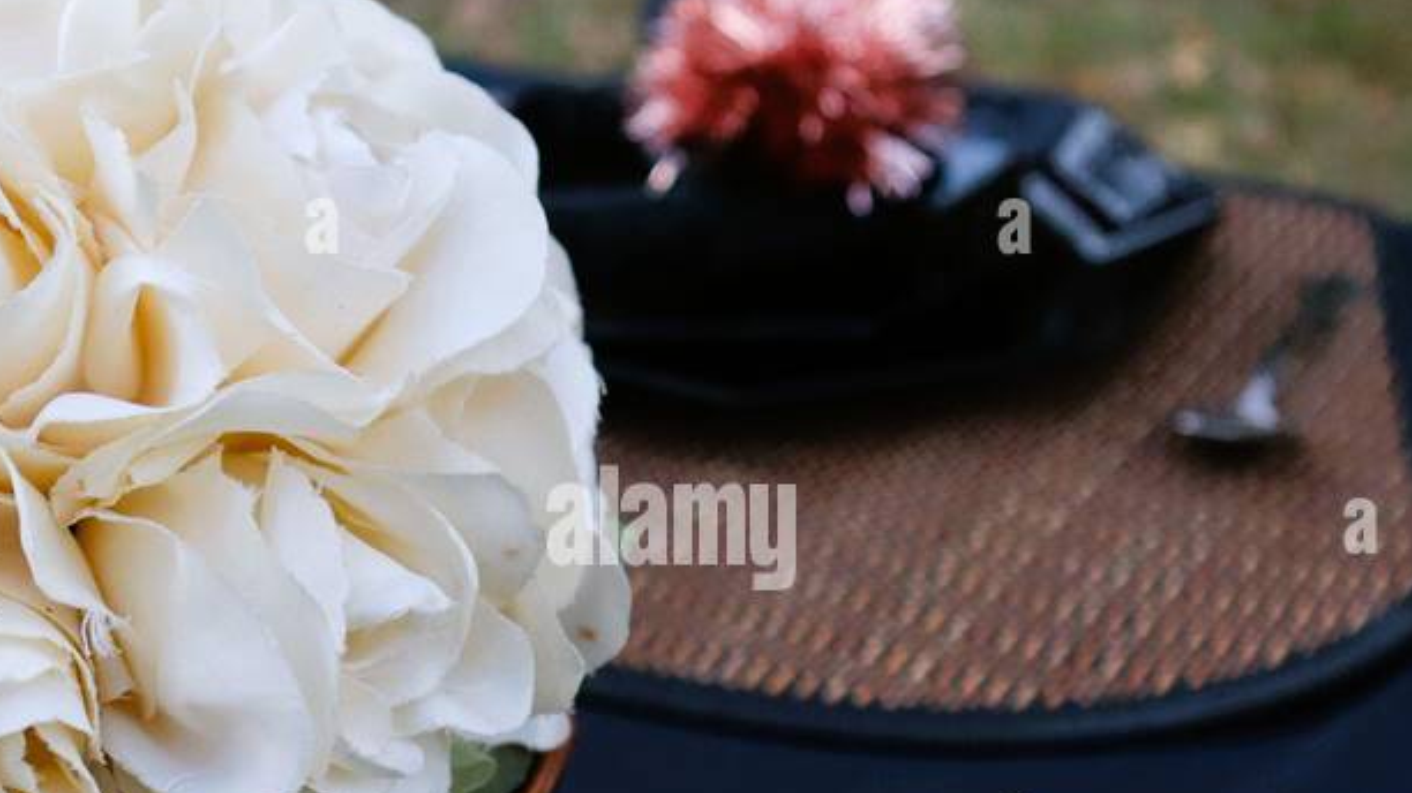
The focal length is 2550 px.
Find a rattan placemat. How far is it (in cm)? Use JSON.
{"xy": [1073, 522], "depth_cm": 79.1}
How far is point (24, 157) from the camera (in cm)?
45.8
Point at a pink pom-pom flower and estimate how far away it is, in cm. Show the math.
Position in the image: (804, 72)
Edges: (631, 74), (960, 70)
Span in the image = √((960 − 631)² + (74 − 70)²) = 329 px
Actual span ≈ 10.8 cm
Depth = focal length × actual span / span in the image = 2550 × 10.8 / 329 = 83.7 cm
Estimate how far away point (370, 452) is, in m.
0.465
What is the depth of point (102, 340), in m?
0.455
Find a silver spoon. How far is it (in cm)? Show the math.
Position in the image: (1270, 374)
Edges: (1207, 450), (1348, 280)
Span in the image = √((1348 − 1207)² + (450 − 280)²) = 221 px
Actual span ≈ 7.3 cm
Depth = focal length × actual span / span in the image = 2550 × 7.3 / 221 = 84.2 cm
